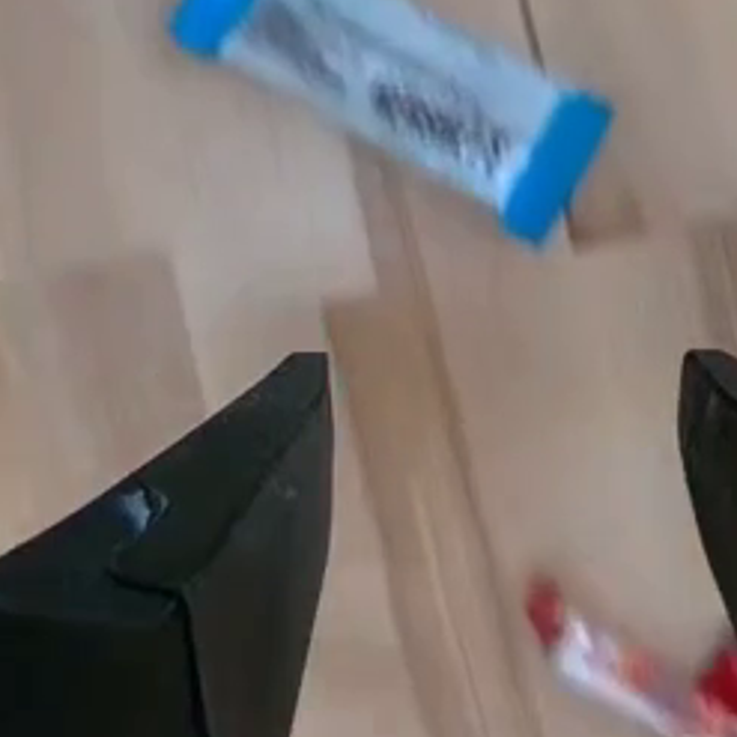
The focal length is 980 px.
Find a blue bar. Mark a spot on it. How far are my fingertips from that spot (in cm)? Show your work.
Where the fingertips would meet: at (533, 404), depth ≈ 10.9 cm
Blue bar: at (386, 73), depth ≈ 20.2 cm
Forward = object depth − fingertip depth = 20.2 − 10.9 = 9.3 cm
Right of the fingertips ≈ -2.1 cm
Down from the fingertips ≈ -5.3 cm
Straight-line distance = √(forward² + right² + down²) = √(9.3² + (-2.1)² + (-5.3)²) = 10.9 cm
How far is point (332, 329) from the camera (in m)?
0.214
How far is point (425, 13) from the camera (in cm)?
20.4
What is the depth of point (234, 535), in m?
0.067
